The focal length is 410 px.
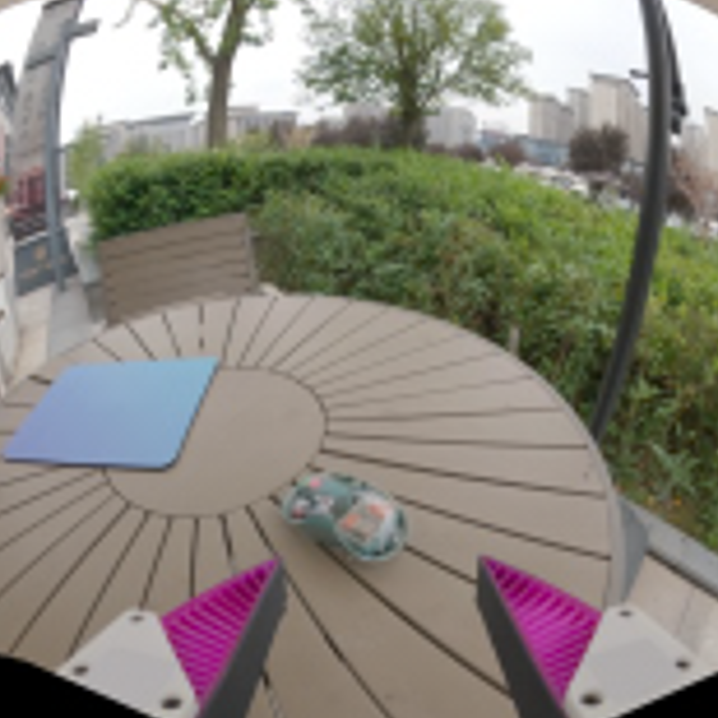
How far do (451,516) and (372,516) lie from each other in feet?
0.23

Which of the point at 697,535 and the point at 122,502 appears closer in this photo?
the point at 122,502

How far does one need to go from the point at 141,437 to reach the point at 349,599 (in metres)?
0.27

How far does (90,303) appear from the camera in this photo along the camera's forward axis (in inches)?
105.64

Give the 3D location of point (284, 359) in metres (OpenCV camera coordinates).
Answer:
(-0.098, -0.002, 0.530)

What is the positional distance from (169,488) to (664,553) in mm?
1467

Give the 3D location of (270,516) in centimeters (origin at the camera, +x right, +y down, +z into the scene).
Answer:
(-7.2, 12.3, 29.9)

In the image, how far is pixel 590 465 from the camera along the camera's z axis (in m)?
0.35

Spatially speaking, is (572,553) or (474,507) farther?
(474,507)

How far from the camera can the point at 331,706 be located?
0.17 meters

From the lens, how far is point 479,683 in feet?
0.58

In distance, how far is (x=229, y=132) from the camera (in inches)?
172.98

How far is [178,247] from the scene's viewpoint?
1097 mm

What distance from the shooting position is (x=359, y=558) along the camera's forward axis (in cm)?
25.5

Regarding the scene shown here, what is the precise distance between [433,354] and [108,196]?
339.7 centimetres

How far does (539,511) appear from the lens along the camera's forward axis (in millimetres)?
300

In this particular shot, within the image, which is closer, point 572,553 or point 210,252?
point 572,553

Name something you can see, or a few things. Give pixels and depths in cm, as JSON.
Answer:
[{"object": "round wooden table", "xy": [470, 405], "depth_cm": 44.1}, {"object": "blue mousepad", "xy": [118, 409], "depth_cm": 41.4}, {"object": "mouse", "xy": [345, 511], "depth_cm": 27.7}]
